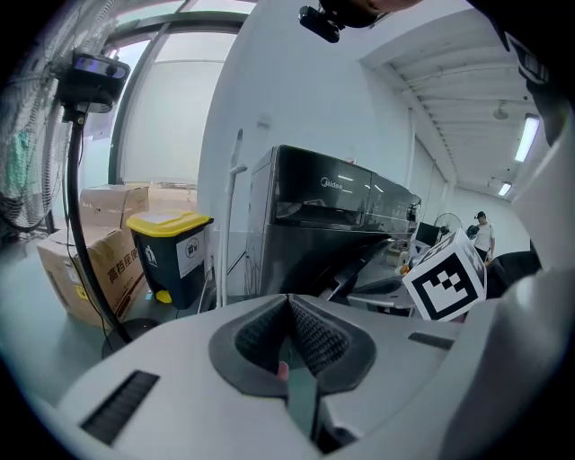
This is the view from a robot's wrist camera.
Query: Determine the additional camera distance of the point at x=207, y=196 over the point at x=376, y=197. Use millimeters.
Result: 548
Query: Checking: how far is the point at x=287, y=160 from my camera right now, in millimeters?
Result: 213
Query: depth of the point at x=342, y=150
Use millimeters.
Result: 1077
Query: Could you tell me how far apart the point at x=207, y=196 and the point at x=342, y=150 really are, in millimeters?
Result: 1171
